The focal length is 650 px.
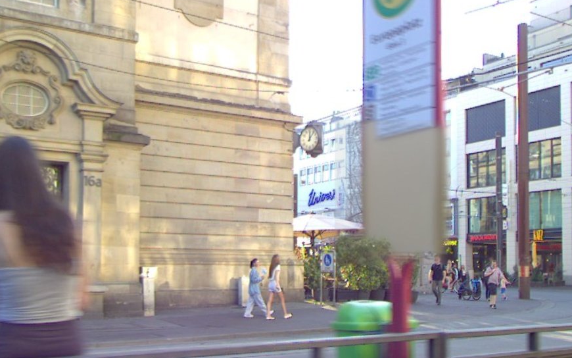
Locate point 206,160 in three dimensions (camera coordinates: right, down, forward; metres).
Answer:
(-2.59, -0.57, 21.01)

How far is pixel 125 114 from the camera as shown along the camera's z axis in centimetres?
1802

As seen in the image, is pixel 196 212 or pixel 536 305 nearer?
pixel 196 212

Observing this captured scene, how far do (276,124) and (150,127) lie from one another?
471 cm

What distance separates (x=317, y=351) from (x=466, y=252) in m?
58.6

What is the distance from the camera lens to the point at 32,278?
2082mm

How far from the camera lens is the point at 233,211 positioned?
2140cm

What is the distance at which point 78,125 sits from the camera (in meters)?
16.7

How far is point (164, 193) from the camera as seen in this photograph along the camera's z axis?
20.0 meters

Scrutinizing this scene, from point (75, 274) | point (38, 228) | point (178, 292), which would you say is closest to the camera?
point (38, 228)

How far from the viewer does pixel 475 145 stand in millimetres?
66150

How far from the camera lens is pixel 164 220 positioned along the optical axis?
1991 centimetres

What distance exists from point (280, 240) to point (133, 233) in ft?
20.3

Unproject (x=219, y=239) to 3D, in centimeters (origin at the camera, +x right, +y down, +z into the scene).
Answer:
(-217, 192, 2102)

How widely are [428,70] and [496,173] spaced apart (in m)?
57.4

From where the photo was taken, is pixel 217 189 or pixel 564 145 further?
pixel 564 145

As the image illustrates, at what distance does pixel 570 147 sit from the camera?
58277 mm

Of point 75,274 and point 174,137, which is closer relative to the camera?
point 75,274

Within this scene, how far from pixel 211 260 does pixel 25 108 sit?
7.33m

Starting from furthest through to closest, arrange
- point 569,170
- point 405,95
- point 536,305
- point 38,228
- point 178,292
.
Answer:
1. point 569,170
2. point 536,305
3. point 178,292
4. point 405,95
5. point 38,228

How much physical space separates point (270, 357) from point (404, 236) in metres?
7.32

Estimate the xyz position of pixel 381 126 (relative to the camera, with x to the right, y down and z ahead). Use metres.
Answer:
(0.47, -0.25, 3.31)

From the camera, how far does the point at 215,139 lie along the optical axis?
21313 mm
